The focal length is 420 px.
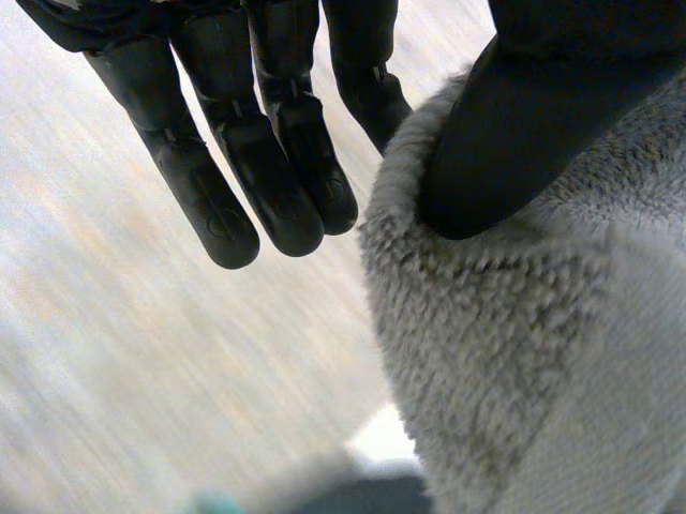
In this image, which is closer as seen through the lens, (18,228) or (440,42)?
(18,228)

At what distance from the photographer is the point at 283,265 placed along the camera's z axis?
567mm

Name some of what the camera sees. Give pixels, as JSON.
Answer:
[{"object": "cloth", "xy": [515, 354]}]

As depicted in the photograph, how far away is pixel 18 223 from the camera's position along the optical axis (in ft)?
1.647

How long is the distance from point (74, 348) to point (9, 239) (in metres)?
0.152

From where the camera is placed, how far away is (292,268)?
569mm

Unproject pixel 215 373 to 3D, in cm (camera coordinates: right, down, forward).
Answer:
(-16.5, 14.5, 54.1)

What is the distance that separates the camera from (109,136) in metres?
0.530

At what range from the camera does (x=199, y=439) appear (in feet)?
1.744

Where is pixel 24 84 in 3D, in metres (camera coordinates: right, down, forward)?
(-0.393, -0.217, 0.512)

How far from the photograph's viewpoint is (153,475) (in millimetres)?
518

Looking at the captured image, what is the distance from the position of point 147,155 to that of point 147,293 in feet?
0.582

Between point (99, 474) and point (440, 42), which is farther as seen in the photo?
point (440, 42)

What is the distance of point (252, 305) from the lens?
1.822 feet

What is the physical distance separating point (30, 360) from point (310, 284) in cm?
34.7

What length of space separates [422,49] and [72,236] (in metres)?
0.549

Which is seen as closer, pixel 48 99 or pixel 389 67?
pixel 48 99

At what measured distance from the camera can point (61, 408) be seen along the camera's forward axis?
1.642ft
